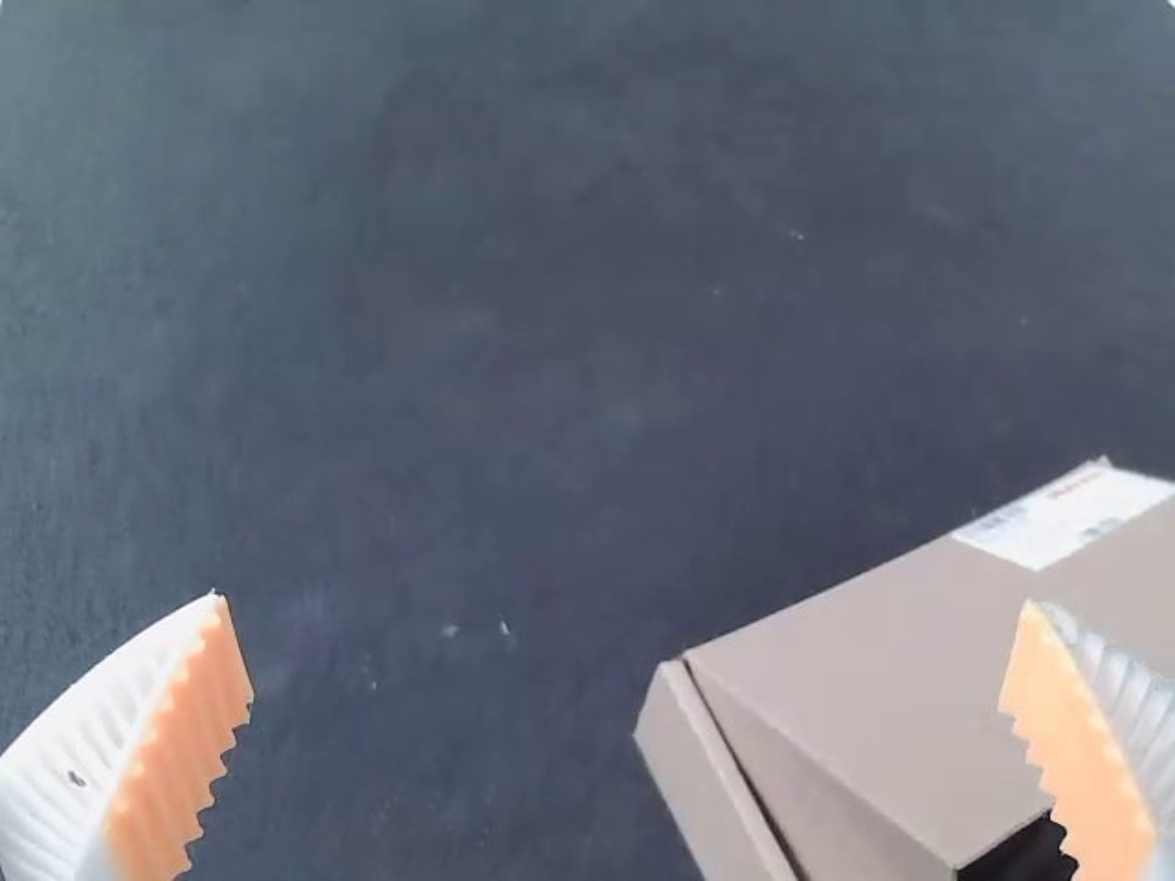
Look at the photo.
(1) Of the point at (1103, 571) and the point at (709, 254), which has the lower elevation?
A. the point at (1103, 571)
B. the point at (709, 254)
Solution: B. the point at (709, 254)
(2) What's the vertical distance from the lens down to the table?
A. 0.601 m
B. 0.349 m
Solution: B. 0.349 m
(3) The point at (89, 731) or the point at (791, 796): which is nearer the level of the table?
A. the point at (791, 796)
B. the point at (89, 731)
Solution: A. the point at (791, 796)
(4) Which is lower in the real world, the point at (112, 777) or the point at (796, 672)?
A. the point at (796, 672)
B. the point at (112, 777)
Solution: A. the point at (796, 672)
